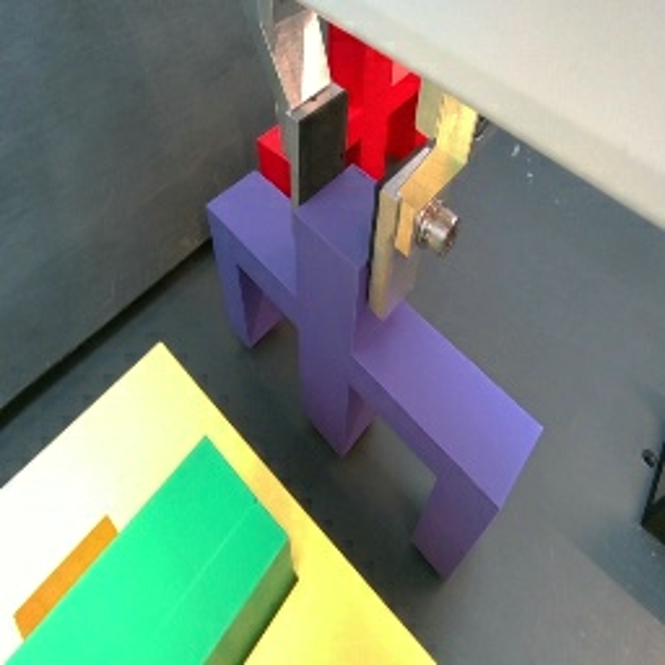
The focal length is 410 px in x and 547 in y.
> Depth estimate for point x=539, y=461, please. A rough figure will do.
The depth is 212 millimetres.
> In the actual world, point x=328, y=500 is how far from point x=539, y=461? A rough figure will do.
roughly 112 millimetres
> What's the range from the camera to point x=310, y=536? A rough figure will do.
Estimated at 140 millimetres.
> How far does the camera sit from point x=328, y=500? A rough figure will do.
Maybe 202 millimetres.
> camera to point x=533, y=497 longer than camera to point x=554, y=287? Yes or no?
No
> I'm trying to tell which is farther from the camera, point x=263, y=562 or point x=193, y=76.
Point x=193, y=76 is further away.
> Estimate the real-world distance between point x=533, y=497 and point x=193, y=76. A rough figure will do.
approx 286 millimetres
